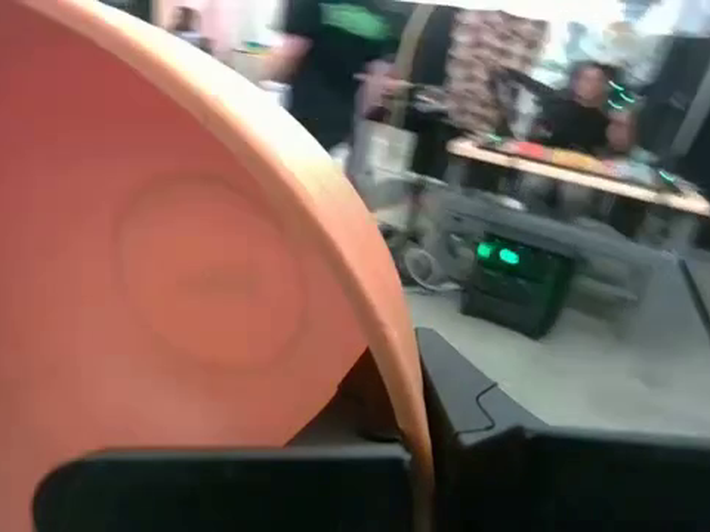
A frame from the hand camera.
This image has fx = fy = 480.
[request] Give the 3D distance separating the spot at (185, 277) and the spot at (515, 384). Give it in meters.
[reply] around 2.18 metres
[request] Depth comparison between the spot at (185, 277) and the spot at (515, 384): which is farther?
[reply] the spot at (515, 384)
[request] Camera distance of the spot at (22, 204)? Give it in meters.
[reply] around 0.13 metres
